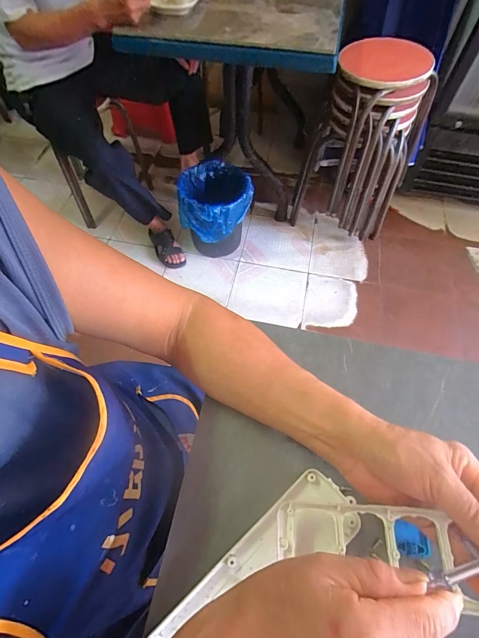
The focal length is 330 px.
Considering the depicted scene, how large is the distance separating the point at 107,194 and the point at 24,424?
998 millimetres

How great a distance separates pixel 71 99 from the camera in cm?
104.4

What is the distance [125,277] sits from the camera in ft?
0.953

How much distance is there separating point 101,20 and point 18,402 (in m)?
1.034

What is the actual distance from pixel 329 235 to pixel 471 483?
4.425ft

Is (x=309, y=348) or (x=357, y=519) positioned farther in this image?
(x=309, y=348)

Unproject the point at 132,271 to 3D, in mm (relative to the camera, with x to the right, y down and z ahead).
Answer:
(-98, -43, 300)

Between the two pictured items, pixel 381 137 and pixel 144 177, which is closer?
pixel 381 137

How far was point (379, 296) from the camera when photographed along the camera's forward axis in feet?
4.317

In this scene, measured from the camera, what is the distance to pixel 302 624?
173mm

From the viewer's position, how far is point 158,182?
161.4 cm

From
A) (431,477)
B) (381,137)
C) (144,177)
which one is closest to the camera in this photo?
(431,477)

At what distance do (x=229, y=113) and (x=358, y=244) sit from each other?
0.740m

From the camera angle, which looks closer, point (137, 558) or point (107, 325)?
point (107, 325)

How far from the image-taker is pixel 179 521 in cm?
30.7

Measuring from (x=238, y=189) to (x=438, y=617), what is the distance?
130.7 centimetres

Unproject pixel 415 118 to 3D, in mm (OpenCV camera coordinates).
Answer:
(579, -659, 1097)

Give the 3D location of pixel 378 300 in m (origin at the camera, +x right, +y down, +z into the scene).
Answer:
(0.557, -0.073, 1.313)

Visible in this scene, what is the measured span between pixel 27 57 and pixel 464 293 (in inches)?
67.87

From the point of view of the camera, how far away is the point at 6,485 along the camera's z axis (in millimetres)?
237

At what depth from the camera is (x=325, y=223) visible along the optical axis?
1521mm

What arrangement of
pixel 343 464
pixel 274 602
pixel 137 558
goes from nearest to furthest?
pixel 274 602 → pixel 343 464 → pixel 137 558

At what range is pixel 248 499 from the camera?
0.312 m
